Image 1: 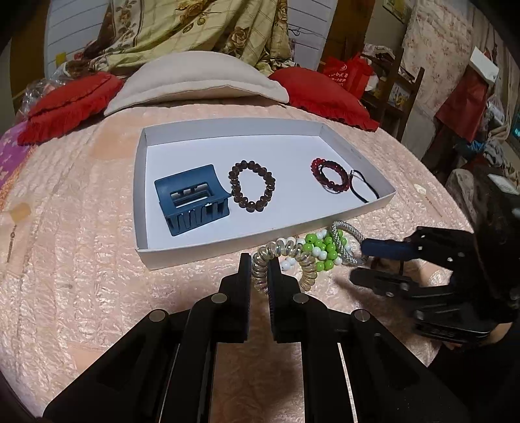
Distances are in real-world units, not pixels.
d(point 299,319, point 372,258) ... 17 centimetres
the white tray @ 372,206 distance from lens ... 23 centimetres
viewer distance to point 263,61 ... 86 centimetres
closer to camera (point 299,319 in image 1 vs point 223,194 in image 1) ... Point 299,319 in image 1
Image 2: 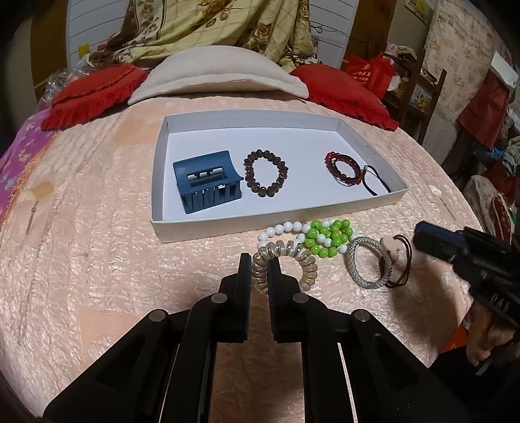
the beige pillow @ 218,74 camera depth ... 36 centimetres
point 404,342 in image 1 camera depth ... 13 centimetres
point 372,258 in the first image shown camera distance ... 20 centimetres
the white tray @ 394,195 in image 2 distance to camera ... 23 centimetres
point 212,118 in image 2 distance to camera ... 29 centimetres
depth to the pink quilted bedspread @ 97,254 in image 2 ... 15 centimetres
